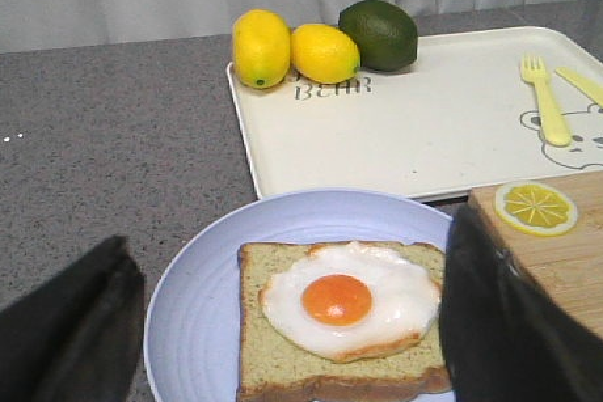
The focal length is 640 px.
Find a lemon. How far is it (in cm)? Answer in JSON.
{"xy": [325, 54], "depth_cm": 62.1}
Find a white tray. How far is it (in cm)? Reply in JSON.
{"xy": [439, 128], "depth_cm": 58.4}
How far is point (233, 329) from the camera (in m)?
0.395
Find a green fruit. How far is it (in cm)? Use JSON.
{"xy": [384, 33], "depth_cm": 63.6}
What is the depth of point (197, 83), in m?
0.660
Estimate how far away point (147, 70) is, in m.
0.685
